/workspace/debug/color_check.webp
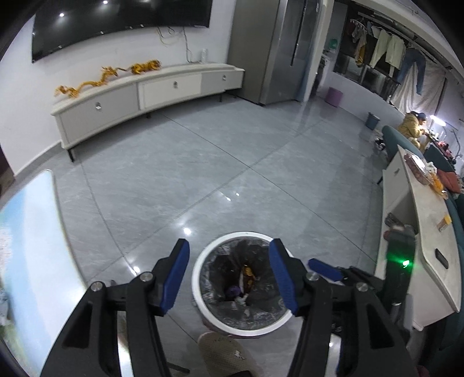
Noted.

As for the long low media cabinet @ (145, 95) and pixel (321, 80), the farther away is pixel (321, 80).
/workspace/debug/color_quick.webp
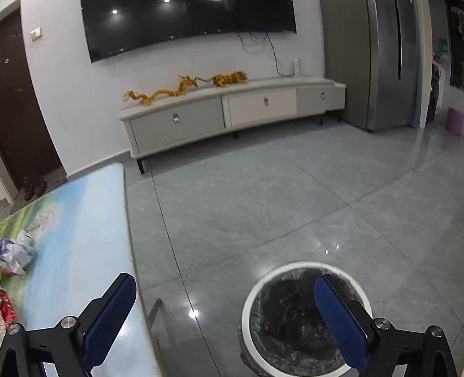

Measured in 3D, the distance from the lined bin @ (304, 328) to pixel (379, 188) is 1.0 m.
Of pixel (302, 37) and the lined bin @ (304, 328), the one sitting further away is pixel (302, 37).
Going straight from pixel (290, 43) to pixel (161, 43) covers 1.1 m.
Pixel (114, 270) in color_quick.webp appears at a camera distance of 0.2 m.
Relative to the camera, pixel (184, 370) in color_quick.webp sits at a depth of 0.5 m.
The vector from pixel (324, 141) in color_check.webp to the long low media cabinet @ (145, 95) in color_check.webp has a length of 1.6 m.
